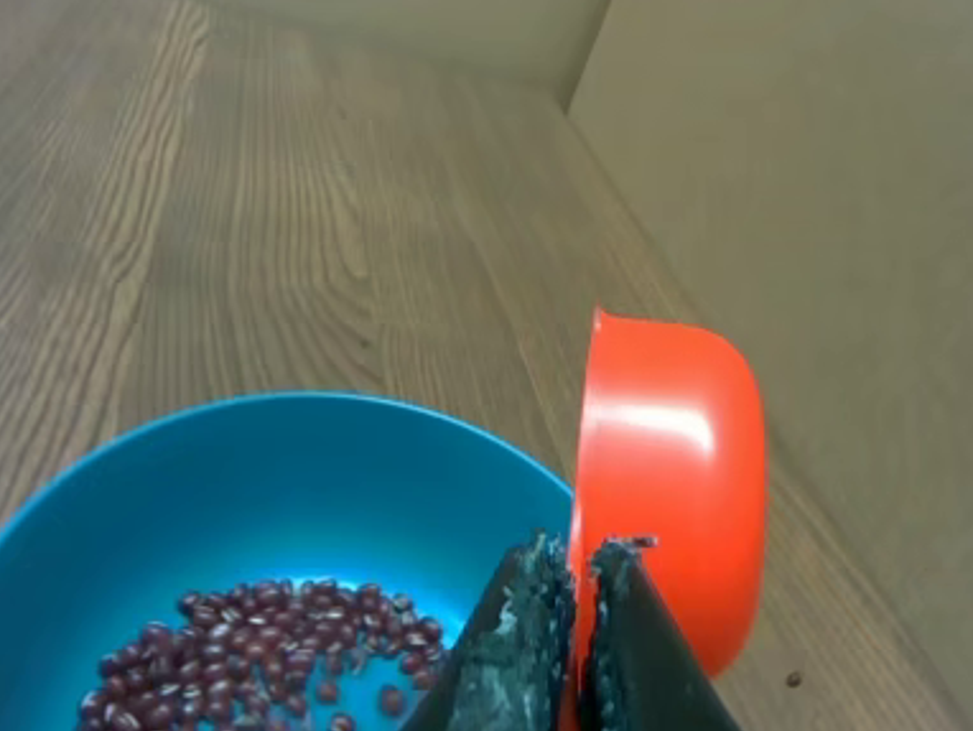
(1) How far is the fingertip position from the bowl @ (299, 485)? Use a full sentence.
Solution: The bowl @ (299, 485) is located 0.205 m from the end effector's fingertips.
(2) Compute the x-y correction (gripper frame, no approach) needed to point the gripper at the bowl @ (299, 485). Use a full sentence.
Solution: The alignment correction needed for the bowl @ (299, 485) in gripper coordinates is 0.098 m left and 0.101 m down.
